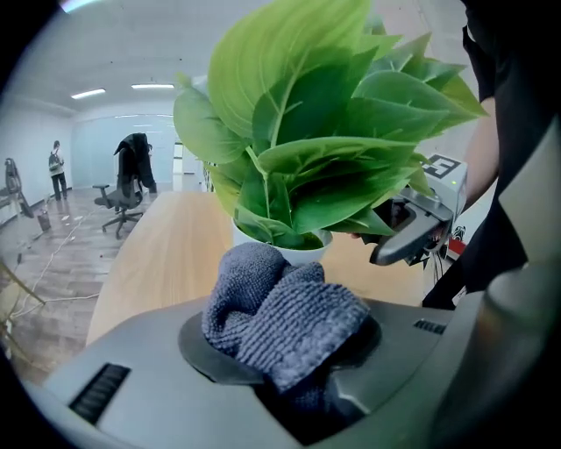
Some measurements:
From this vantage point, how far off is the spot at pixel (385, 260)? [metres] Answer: 0.108 metres
